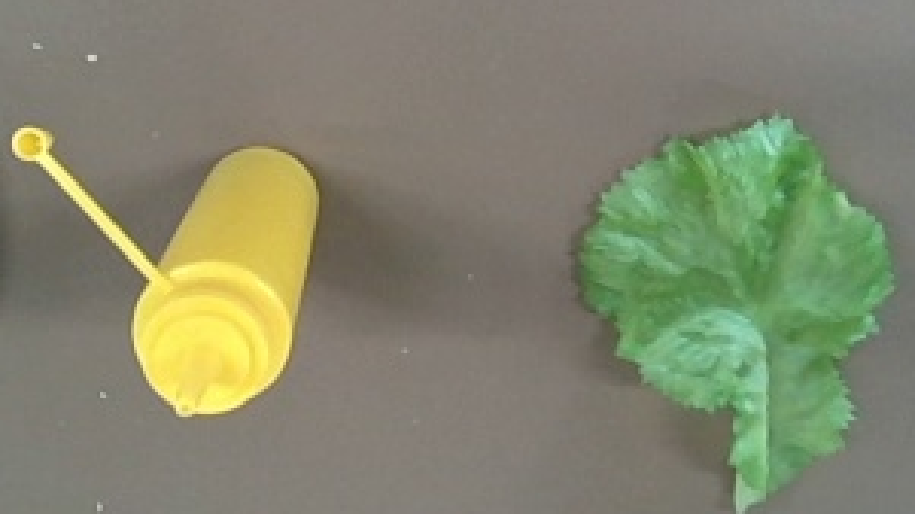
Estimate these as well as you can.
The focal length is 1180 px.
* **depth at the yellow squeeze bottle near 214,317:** 33.6 centimeters
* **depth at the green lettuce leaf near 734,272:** 48.1 centimeters
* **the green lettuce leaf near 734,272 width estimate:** 10.9 centimeters
